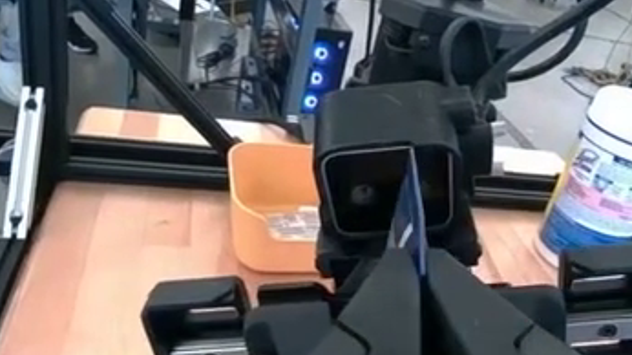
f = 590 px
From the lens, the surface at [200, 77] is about 2790 mm away.
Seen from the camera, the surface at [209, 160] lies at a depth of 735 mm.
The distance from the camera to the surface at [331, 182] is 194 mm.
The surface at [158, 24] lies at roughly 3175 mm from the camera.
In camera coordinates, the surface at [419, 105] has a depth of 196 mm.
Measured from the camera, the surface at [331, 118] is 197 mm away.
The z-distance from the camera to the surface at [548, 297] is 182 mm.
